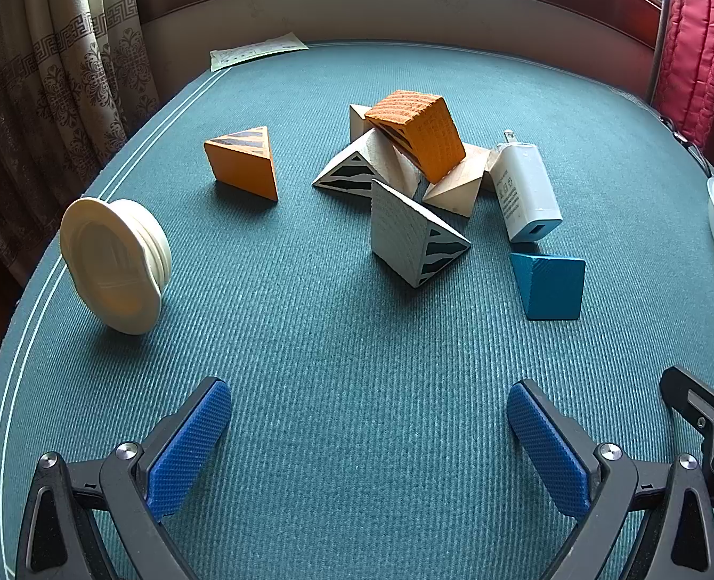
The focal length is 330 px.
| distance from the blue wedge at 551,286 to the surface at 583,382 | 4.5 centimetres |
| the blue wedge at 551,286 range from camera | 12.6 centimetres |
| the surface at 594,205 range from camera | 17.5 centimetres |
| camera range to the surface at 163,157 | 22.1 centimetres |
| z offset the surface at 446,113 from the surface at 99,233 | 4.6 centimetres |
| measured distance the surface at 594,205 to the surface at 163,157 | 33.0 centimetres |
| lens-to-surface at 308,285 distance | 14.4 centimetres |
| the surface at 446,113–the surface at 99,233 distance | 17.7 centimetres |
